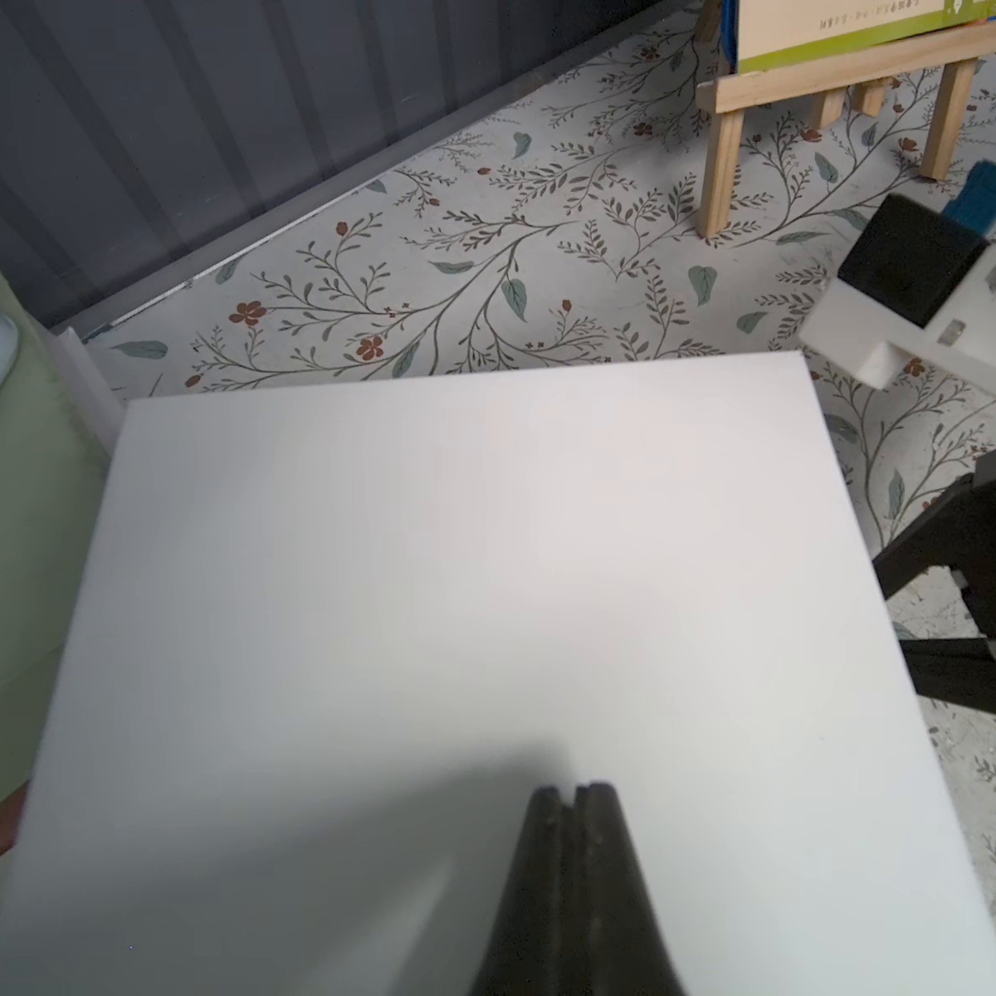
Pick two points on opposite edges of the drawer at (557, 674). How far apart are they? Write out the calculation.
True size ≈ 16.2 cm
Endpoints: (59, 674), (909, 674)
Apparent size = 909 - 59 = 850 px
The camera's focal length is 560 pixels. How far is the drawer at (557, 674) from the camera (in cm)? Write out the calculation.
Distance = focal length * true size / apparent size = 560 * 16.2 / 850 = 10.7 cm
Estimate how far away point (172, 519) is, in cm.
11.7
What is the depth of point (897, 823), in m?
0.100
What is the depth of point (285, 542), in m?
0.116
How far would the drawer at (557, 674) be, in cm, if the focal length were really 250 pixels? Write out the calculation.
Distance = focal length * true size / apparent size = 250 * 16.2 / 850 = 4.8 cm
